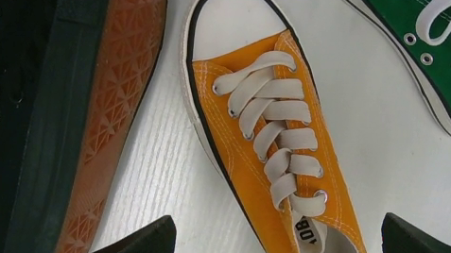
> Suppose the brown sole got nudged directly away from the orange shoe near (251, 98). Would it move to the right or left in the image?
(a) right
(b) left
(b)
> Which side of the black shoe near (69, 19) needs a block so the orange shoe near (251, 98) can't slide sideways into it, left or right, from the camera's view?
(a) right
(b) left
(a)
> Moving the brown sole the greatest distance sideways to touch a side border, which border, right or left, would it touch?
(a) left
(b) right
(b)
